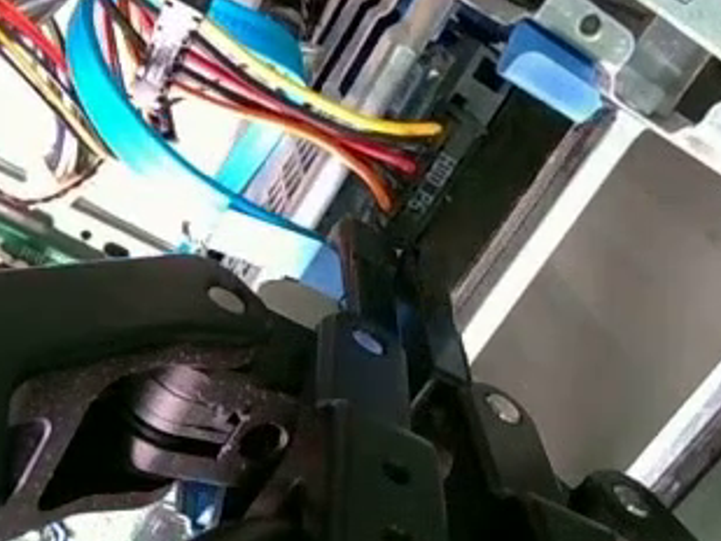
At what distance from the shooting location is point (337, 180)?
0.166 metres

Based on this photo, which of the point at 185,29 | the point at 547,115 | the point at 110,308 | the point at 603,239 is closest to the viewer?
the point at 110,308

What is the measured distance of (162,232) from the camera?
12.21 inches

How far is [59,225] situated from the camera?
0.302 meters

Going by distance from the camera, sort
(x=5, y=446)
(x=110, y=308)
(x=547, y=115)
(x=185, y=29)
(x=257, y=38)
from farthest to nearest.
(x=257, y=38), (x=547, y=115), (x=185, y=29), (x=110, y=308), (x=5, y=446)

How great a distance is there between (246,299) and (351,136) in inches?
1.89

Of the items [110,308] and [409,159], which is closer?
[110,308]

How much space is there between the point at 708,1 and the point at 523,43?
1.06 inches

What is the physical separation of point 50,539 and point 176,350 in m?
0.273

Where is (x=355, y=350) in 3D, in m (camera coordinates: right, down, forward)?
(-0.001, 0.011, 0.119)

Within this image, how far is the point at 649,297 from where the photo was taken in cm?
23.5

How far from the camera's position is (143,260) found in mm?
112

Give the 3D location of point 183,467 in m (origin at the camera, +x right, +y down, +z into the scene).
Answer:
(-0.021, 0.024, 0.108)

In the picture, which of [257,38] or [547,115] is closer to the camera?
[547,115]

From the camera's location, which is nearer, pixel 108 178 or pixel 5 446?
pixel 5 446

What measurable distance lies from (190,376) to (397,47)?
79 mm

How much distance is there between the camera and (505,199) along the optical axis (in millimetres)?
166

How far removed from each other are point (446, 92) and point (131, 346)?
8.2cm

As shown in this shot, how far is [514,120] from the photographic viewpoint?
16.1cm

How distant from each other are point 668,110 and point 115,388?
0.108 meters

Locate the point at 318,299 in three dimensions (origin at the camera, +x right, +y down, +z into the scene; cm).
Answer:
(-0.7, 0.5, 15.7)

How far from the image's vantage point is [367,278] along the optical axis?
0.143 meters

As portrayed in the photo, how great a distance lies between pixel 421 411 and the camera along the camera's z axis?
130 mm
